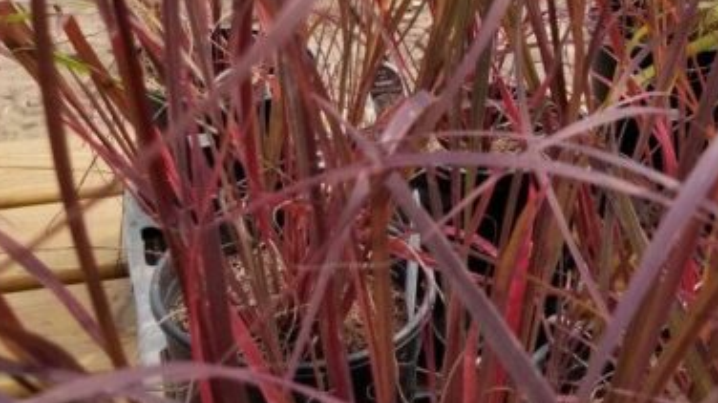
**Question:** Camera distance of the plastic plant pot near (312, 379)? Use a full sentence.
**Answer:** Seen from the camera, the plastic plant pot near (312, 379) lies at a depth of 174.4 centimeters.

